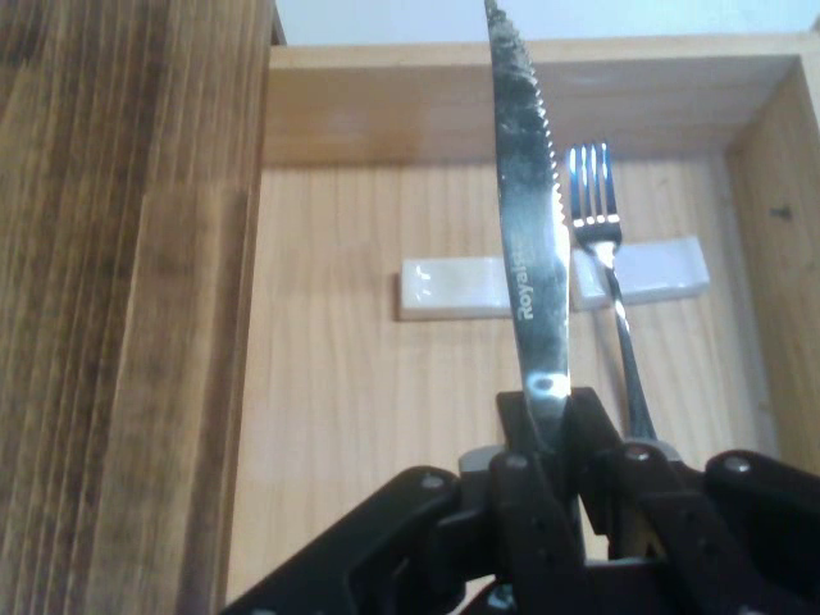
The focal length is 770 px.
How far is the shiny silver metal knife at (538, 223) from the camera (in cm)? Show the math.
True span ~ 1.4 cm
Opposite edges: (501, 227), (562, 222)
Span in the image = sqrt((562 - 501)**2 + (227 - 222)**2) = 61 px
Depth = focal length * true span / span in the image = 770 * 1.4 / 61 = 17.7 cm
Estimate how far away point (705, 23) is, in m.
0.549
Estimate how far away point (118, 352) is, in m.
0.330
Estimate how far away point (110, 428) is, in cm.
31.6
